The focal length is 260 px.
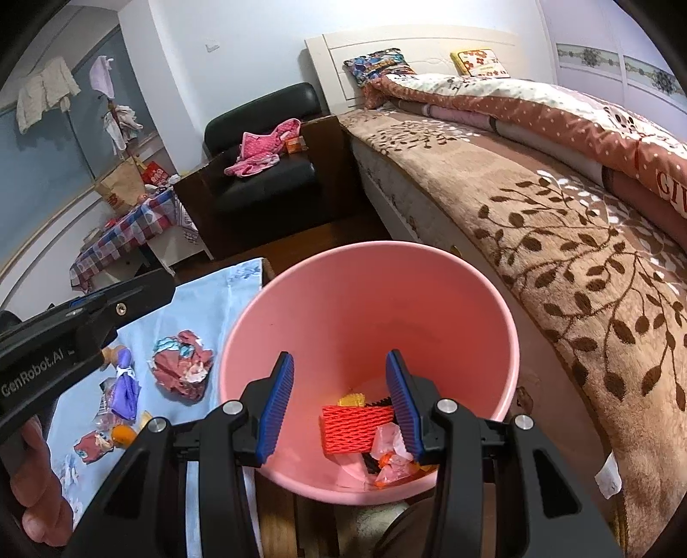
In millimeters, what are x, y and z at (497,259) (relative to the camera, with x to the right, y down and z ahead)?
(178, -37, 262)

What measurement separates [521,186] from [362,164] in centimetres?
87.5

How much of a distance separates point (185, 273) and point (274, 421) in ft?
5.664

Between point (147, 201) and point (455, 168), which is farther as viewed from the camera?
point (147, 201)

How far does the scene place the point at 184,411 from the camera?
0.211 m

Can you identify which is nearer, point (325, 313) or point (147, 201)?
point (325, 313)

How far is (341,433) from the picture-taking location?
29.4 centimetres

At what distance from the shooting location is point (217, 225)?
4.188ft

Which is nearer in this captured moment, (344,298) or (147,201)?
(344,298)

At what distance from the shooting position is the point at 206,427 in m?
0.064

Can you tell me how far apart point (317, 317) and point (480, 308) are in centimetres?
16.4

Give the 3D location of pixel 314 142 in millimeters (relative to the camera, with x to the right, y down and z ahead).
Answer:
(-127, -685, 1073)

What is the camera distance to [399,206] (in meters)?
0.683

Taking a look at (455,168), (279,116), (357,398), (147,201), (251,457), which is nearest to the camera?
(251,457)

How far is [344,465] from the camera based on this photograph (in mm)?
304

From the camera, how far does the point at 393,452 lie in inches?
10.21

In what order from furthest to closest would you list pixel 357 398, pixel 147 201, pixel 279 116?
1. pixel 279 116
2. pixel 147 201
3. pixel 357 398

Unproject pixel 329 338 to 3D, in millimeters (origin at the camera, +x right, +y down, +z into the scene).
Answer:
(-15, 54, 303)

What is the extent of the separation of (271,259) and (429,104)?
1.001m

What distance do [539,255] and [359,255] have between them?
19.2cm

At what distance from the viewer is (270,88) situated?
1.369m

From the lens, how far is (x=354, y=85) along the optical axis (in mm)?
1315

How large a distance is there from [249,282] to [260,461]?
0.886 ft
